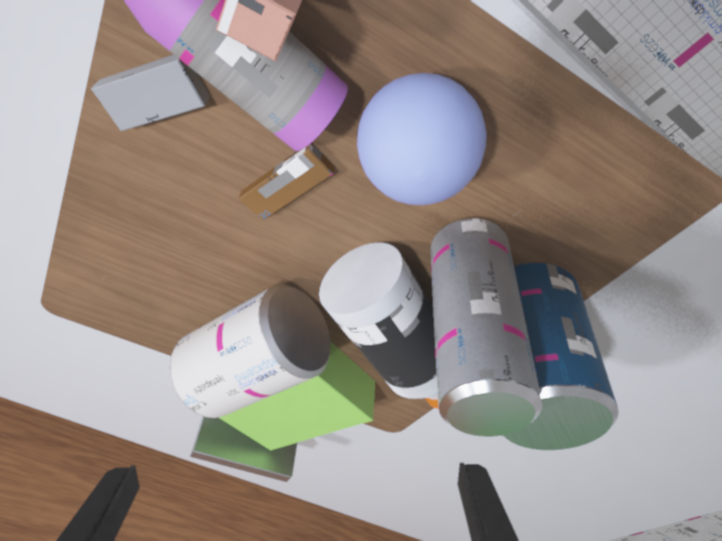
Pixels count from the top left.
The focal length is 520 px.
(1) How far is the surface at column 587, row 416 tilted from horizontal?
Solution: 0 deg
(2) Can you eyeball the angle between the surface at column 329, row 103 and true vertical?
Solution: 41 deg
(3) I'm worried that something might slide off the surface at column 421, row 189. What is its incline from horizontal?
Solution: 14 deg
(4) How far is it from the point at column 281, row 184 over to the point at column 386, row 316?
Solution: 11 cm
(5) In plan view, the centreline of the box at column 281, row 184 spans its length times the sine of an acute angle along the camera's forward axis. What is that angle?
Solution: 39 deg
